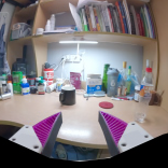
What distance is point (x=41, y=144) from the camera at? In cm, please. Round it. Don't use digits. six centimetres
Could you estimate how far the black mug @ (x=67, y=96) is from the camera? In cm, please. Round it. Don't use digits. fifty-five centimetres
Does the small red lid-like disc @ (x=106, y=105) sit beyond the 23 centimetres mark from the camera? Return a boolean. true
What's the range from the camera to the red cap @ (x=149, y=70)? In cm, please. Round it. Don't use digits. thirty-three centimetres
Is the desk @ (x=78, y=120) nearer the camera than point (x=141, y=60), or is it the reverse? the desk @ (x=78, y=120)
